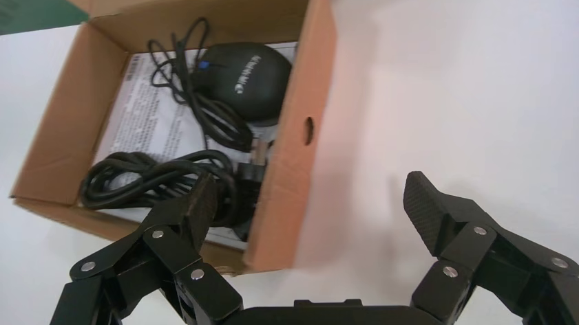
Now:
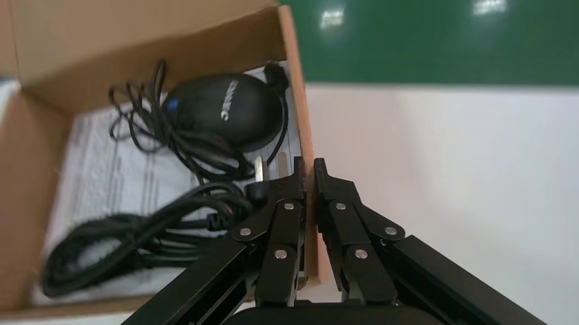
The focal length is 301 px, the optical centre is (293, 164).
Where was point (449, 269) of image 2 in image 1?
on the gripper
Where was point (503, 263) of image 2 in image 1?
[563, 161]
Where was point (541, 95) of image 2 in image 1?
out of view
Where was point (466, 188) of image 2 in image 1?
[511, 77]
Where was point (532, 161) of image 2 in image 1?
out of view
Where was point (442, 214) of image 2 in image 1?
[480, 111]
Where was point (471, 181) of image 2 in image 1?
[517, 68]
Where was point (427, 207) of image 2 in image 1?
[460, 106]
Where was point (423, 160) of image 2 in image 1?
[454, 50]
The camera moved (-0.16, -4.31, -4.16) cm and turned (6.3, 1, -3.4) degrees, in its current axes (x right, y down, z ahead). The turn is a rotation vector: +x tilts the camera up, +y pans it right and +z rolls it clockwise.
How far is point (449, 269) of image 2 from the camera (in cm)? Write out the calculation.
Same point in image 1: it moves with the camera, so can't triangulate
Depth by eye ≈ 8.2 cm
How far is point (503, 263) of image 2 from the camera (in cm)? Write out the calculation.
Same point in image 1: (563, 161)
Lens distortion: small
Corrected for the turn = (563, 161) rotated by (-6.3, -1, 3.4) degrees = (554, 210)
Shift in y = 210 - 263 = -53 px
Pixels from centre = 210 - 164 = 46 px
Depth = (focal length × move down - pixels from centre × move ahead) / shift = (301 × (-4.31) - 46 × (-4.16)) / (-53) = (-1297.31 - (-191.36)) / (-53) = -1105.95 / (-53) = 20.9 cm
